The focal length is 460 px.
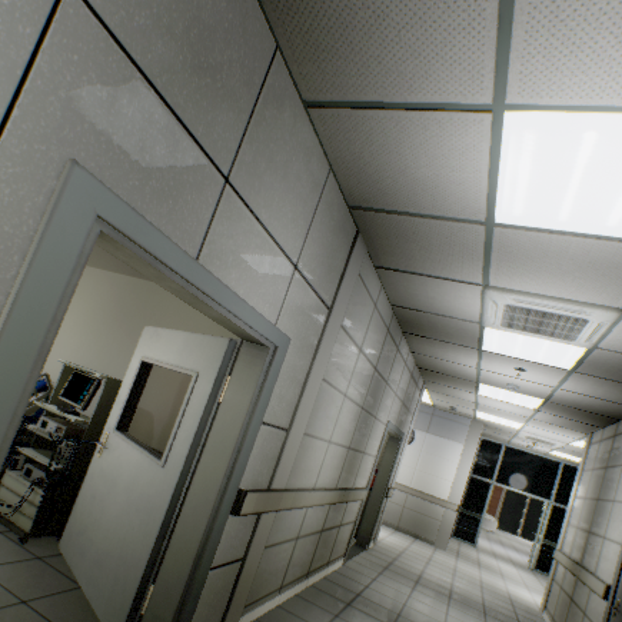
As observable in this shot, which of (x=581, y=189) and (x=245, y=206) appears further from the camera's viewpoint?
(x=581, y=189)

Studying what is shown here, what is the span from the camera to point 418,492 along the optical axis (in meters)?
11.3

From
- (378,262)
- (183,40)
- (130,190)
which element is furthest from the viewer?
(378,262)

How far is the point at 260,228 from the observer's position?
2508 millimetres

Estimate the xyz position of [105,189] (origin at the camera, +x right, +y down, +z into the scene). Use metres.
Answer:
(-0.68, -0.39, 1.53)

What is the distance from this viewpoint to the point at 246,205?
7.70ft

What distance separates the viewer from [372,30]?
207cm

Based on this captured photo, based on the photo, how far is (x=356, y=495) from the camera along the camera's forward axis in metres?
5.86

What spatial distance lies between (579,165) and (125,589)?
349cm

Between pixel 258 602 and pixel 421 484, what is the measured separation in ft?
28.5

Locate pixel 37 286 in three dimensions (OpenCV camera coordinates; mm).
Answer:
(-827, -68, 1360)

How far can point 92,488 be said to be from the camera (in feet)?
11.5

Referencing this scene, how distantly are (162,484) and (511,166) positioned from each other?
2754 mm

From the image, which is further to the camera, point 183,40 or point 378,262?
point 378,262

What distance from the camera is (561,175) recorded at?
8.19 feet

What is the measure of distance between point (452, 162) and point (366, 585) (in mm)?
5299

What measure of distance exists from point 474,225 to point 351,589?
4.49 m

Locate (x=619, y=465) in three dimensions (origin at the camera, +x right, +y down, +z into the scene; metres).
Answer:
(4.12, 2.10, 6.14)

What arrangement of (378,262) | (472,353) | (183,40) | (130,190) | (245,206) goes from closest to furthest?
1. (130,190)
2. (183,40)
3. (245,206)
4. (378,262)
5. (472,353)

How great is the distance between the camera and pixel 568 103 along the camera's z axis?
2.10 metres

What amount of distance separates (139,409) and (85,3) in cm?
371

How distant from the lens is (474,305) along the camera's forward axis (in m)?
4.48

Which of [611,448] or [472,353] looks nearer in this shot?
[472,353]
